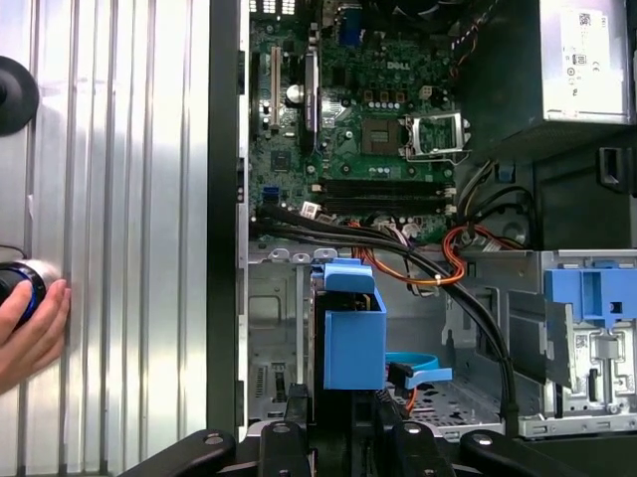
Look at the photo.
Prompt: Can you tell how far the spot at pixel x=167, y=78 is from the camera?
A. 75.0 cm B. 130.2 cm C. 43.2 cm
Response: C.

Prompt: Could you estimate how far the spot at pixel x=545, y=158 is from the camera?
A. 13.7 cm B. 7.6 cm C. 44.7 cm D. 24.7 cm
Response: C.

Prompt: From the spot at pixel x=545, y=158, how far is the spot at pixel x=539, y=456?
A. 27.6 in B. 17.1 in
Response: B.

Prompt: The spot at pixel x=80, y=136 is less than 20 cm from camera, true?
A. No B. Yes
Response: A.

